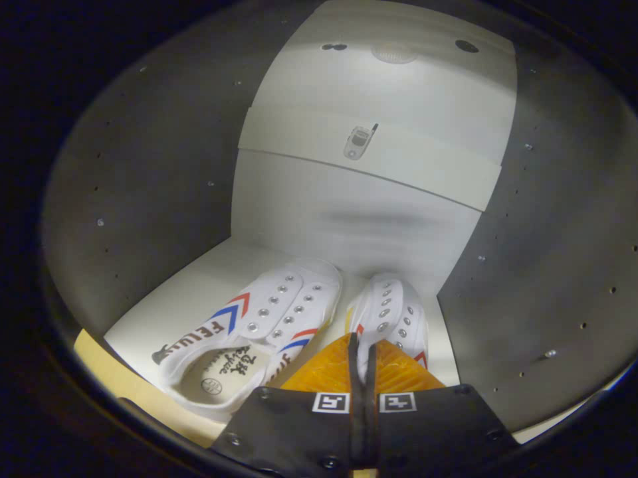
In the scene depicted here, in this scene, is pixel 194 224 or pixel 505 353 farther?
pixel 194 224

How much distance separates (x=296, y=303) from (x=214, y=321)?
76 millimetres

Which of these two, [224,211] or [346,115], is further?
[224,211]

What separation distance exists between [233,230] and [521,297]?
1.261ft

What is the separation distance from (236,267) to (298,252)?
0.095 m

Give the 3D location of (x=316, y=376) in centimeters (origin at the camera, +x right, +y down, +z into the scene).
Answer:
(-0.6, 7.8, 8.9)

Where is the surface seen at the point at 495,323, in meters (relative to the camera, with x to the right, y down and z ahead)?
(0.151, 0.087, 0.131)

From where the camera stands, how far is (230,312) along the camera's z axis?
163 millimetres

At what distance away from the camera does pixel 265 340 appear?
14.7cm

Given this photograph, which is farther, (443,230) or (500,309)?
(443,230)

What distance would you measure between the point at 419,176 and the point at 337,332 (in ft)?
0.731

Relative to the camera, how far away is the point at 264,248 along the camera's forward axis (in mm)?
336

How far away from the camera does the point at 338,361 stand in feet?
0.337

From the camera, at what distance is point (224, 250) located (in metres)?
0.313

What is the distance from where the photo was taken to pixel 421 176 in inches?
8.95

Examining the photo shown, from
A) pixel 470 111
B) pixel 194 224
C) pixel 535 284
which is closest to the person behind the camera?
pixel 535 284

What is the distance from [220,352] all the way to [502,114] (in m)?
0.422

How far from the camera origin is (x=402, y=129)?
0.696 ft

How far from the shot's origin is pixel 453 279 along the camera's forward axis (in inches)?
9.49

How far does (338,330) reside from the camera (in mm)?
207

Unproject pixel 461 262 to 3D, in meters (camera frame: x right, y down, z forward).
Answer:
(0.180, 0.034, 0.234)

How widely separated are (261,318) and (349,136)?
0.239 metres

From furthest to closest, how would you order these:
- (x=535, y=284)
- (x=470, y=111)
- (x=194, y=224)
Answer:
(x=194, y=224)
(x=470, y=111)
(x=535, y=284)
